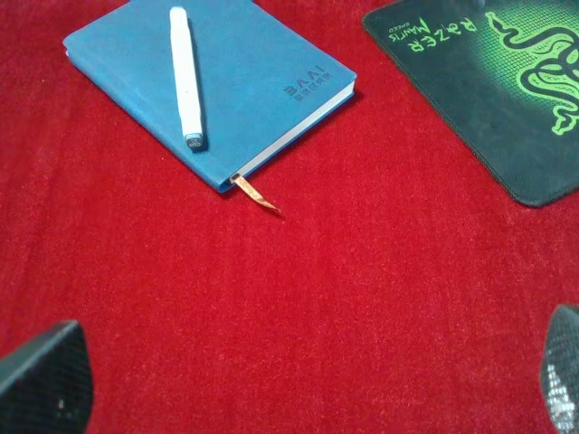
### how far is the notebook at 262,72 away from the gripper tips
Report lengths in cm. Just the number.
36.8

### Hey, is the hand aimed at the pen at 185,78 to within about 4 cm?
no

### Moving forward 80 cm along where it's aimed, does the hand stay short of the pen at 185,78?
no

